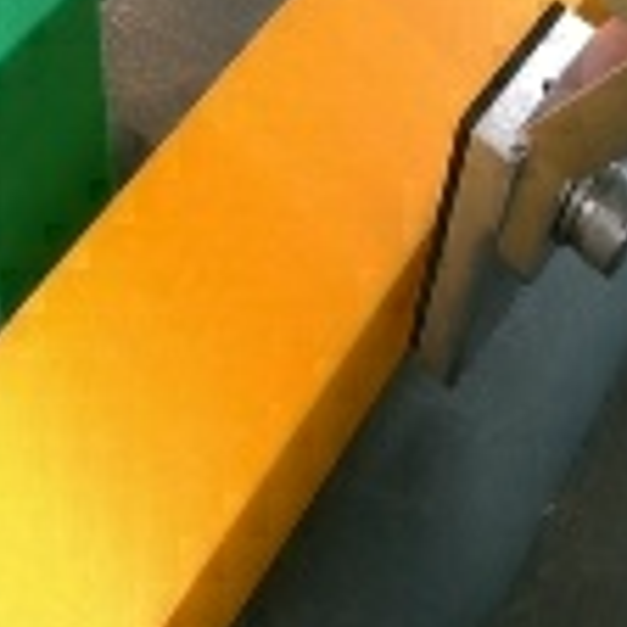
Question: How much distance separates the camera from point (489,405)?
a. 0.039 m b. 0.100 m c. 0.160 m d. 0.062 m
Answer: c

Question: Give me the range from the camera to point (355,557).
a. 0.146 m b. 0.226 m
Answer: a

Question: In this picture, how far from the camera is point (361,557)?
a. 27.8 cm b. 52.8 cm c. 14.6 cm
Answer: c

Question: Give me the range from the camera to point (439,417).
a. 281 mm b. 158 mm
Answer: b

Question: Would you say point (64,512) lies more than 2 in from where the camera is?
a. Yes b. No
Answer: a

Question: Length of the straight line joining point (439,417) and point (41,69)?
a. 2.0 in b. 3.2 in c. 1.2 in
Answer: b

